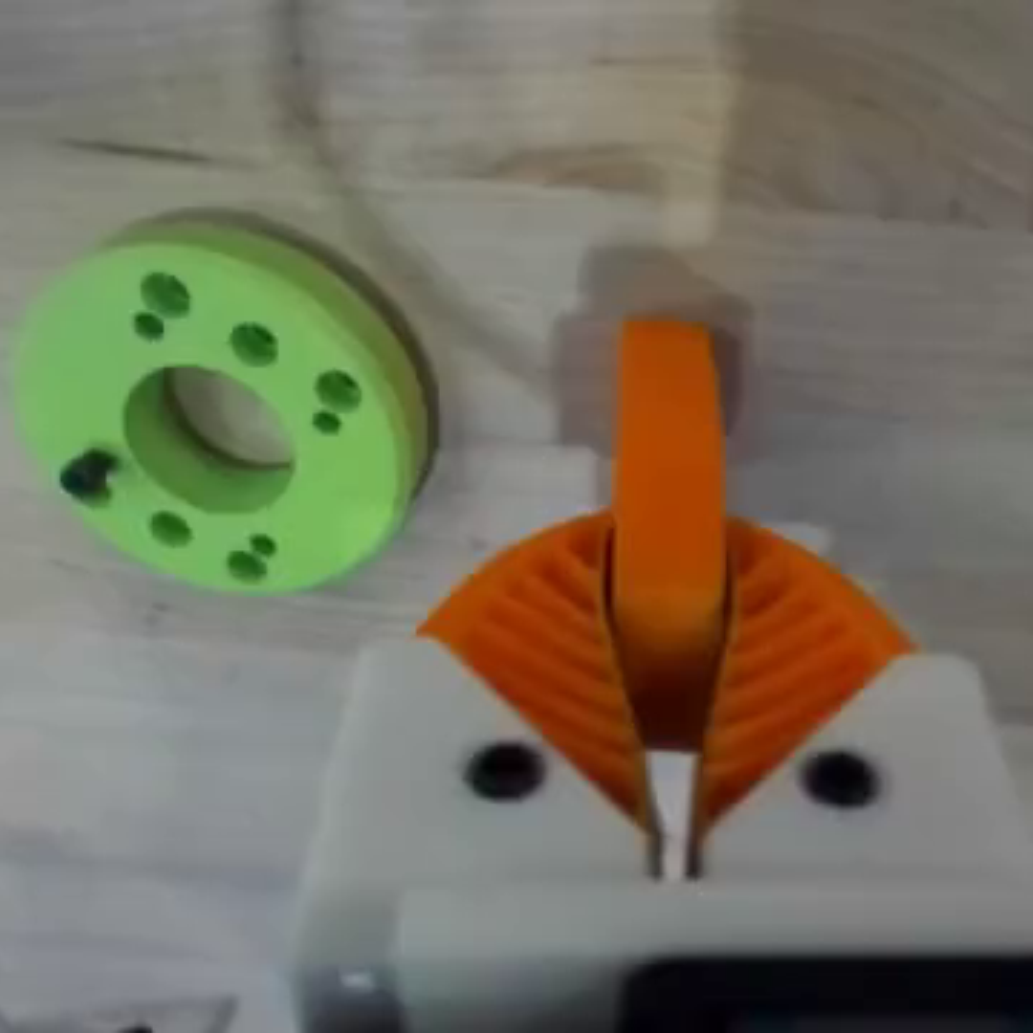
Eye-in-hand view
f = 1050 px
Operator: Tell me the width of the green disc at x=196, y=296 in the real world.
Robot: 8.6 centimeters
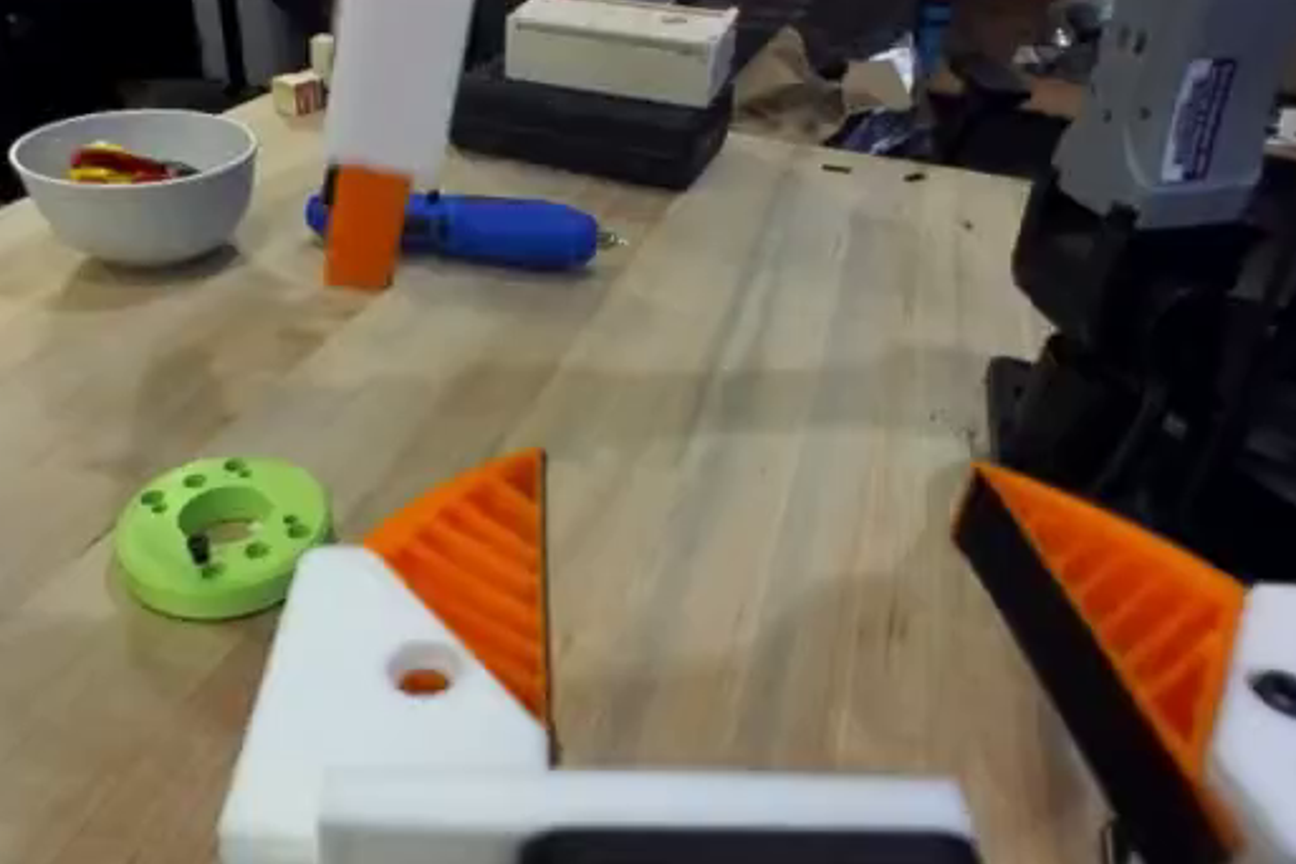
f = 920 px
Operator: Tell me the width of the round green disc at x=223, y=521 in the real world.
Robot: 8.5 centimeters
